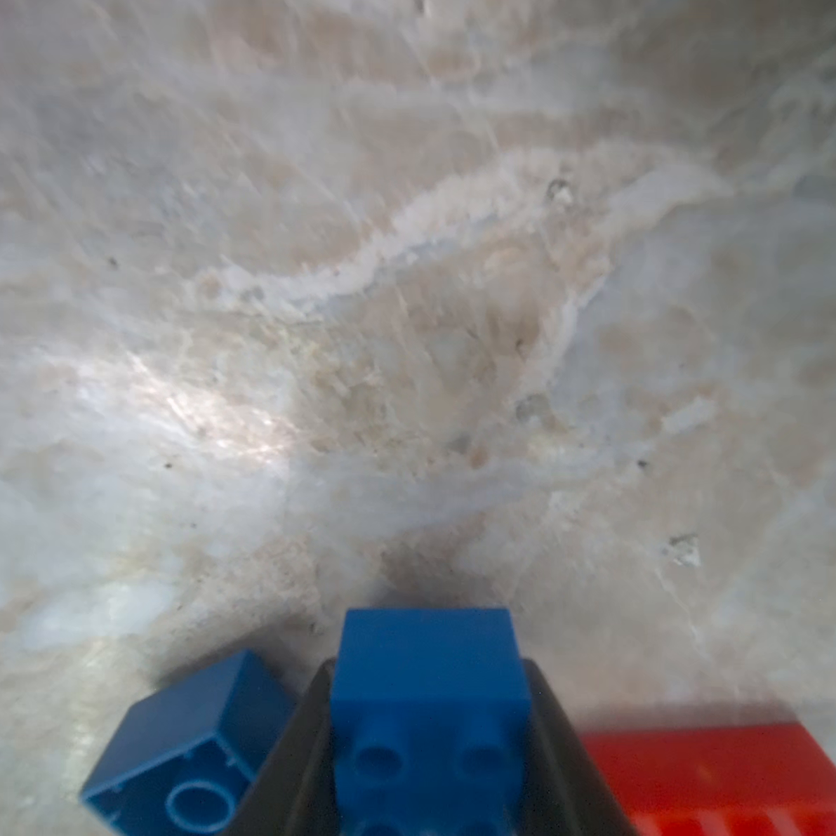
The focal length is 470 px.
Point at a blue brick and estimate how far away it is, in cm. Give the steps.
Pixel: (429, 702)
Endpoints: (332, 723), (526, 723)
Apparent size = 526 - 332 = 194 px
Real size ≈ 3.1 cm
Distance = focal length × real size / apparent size = 470 × 3.1 / 194 = 7.5 cm
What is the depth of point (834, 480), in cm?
9.9
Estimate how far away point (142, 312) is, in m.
0.08
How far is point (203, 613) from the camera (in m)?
0.10
